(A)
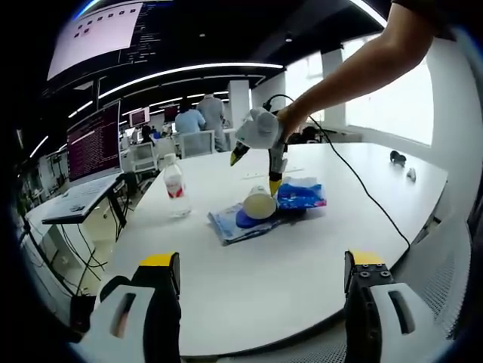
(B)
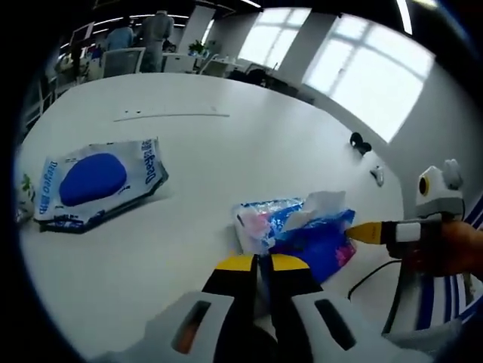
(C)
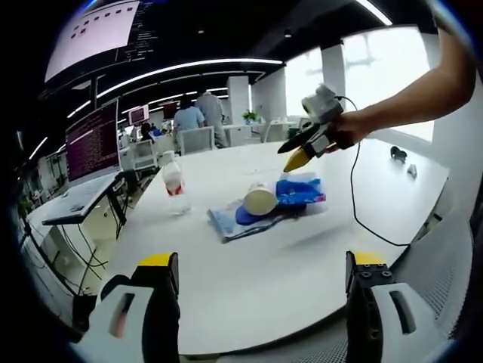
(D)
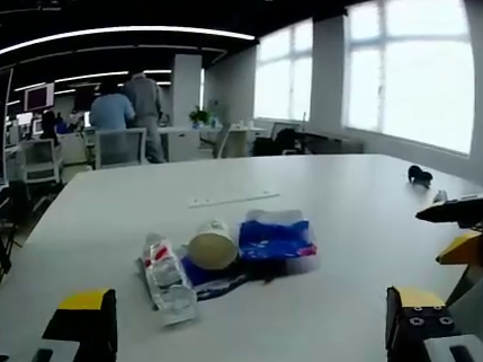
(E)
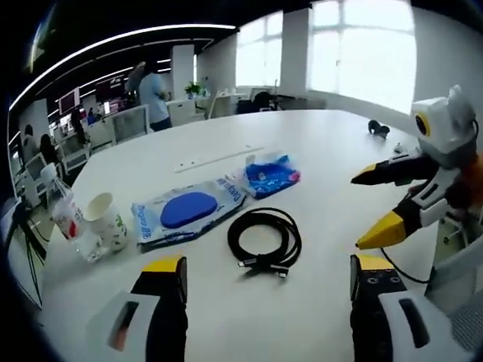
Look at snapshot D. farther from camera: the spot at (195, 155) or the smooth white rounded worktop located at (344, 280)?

the spot at (195, 155)

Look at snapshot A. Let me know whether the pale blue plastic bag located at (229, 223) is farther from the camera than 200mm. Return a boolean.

true

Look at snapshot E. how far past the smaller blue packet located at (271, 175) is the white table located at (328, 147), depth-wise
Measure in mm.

189mm

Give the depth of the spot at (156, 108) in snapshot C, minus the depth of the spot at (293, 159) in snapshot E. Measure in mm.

4477mm

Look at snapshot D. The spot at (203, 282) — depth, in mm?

338mm

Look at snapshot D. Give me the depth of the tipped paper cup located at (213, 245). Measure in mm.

349mm

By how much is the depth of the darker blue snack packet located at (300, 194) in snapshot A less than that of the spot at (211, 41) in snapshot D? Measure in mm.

4474mm

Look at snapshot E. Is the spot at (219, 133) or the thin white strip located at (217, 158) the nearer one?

the thin white strip located at (217, 158)

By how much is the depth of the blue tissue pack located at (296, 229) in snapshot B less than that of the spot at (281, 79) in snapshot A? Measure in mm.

4037mm

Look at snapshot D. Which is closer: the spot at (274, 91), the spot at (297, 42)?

the spot at (297, 42)

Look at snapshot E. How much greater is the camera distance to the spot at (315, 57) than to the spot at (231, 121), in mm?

1201mm

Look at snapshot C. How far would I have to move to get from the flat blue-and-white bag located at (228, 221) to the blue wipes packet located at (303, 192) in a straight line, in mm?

203mm

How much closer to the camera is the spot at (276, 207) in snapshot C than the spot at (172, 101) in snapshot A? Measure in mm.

4565mm

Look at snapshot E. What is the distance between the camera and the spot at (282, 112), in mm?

1212mm

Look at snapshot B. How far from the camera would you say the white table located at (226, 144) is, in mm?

287mm

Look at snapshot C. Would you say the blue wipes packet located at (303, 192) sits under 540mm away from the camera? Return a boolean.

true

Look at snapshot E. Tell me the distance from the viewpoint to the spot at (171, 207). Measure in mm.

307mm

